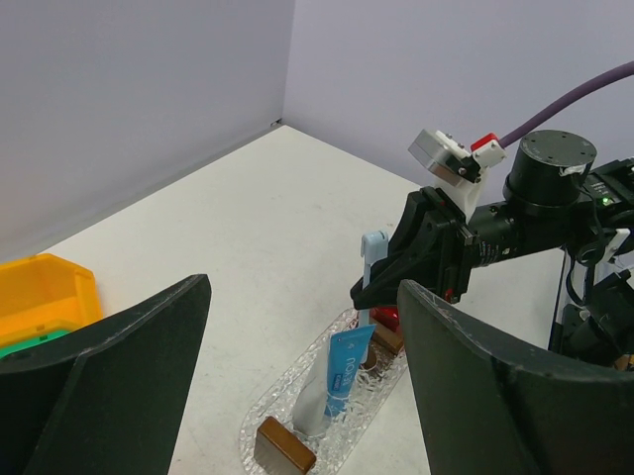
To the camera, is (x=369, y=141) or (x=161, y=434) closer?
(x=161, y=434)

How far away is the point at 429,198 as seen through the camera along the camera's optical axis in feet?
1.14

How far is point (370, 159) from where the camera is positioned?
95.8cm

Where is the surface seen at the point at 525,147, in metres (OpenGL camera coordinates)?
(0.175, 0.078, -0.321)

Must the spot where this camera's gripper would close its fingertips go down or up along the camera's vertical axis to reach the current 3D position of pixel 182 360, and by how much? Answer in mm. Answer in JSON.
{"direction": "down", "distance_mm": 20}

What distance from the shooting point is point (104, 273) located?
0.56m

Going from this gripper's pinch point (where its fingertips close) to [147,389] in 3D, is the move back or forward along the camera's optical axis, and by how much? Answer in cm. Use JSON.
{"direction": "back", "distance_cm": 5.2}

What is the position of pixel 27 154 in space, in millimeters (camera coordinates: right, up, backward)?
(-397, 120, -532)

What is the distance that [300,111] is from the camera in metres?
1.00

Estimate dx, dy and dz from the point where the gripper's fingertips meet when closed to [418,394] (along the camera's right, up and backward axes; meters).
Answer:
(0.037, -0.029, 0.031)

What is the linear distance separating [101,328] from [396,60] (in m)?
0.84

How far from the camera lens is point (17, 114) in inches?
19.54

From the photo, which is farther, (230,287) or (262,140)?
(262,140)

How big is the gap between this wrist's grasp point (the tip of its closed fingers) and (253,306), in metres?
0.43

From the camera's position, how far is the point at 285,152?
89.1 centimetres

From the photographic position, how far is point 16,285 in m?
0.47

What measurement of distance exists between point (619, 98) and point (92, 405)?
836 mm

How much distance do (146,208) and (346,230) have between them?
14.07 inches

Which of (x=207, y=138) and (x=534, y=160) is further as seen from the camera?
(x=207, y=138)

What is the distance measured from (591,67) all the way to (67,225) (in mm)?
906

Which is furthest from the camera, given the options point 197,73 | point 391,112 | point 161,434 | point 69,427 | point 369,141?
point 369,141

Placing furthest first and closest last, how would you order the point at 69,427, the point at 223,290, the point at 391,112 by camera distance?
the point at 391,112
the point at 223,290
the point at 69,427

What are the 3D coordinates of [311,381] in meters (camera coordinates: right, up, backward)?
(-0.003, -0.122, -0.339)

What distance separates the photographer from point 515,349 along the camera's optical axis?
0.263 feet

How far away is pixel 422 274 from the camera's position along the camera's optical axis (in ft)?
1.17

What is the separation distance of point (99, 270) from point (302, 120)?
0.64 m

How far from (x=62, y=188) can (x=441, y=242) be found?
0.57 meters
